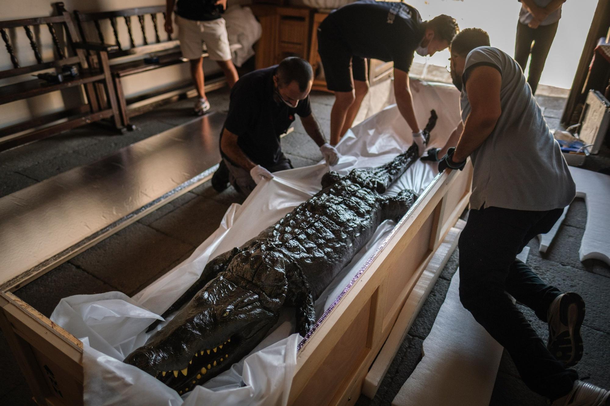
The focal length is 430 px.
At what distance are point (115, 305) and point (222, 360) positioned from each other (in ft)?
1.67

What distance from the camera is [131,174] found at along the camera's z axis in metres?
3.47

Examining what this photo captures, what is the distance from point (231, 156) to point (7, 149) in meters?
2.08

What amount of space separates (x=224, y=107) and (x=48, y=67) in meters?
1.82

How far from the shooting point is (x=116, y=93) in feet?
13.5

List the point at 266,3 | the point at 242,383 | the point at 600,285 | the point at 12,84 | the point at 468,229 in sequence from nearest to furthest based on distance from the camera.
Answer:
the point at 242,383, the point at 468,229, the point at 600,285, the point at 12,84, the point at 266,3

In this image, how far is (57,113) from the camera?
4.11m

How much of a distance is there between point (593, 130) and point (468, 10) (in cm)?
258

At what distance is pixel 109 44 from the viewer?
151 inches

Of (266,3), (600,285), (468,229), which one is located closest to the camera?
(468,229)

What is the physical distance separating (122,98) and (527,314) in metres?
3.88

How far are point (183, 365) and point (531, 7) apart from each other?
3991 mm

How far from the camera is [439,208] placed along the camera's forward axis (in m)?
2.33

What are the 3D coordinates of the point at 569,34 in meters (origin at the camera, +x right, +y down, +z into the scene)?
(3.26, -2.08, 5.27)

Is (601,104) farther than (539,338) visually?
Yes

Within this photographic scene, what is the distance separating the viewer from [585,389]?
155 centimetres

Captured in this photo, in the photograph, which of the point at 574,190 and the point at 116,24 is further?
the point at 116,24

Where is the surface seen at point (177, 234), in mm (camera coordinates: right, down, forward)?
(-846, 206, 2828)

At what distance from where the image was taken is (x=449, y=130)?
3.47 metres

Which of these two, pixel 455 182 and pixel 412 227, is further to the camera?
pixel 455 182

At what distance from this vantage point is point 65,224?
2.79 meters

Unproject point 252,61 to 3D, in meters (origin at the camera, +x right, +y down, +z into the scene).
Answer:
(-0.74, -1.99, 5.98)

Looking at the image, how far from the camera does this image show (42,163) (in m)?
3.63
